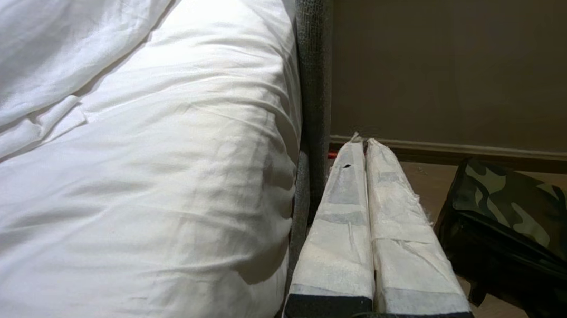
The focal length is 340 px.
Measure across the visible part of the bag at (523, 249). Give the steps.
Physical span: about 29.2 cm
Edges: (504, 301), (549, 183)
Apparent span = sqrt((549 - 504)^2 + (301 - 183)^2) = 126 px
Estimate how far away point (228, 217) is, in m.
0.28
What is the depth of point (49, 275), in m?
0.21
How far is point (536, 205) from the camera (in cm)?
74.4
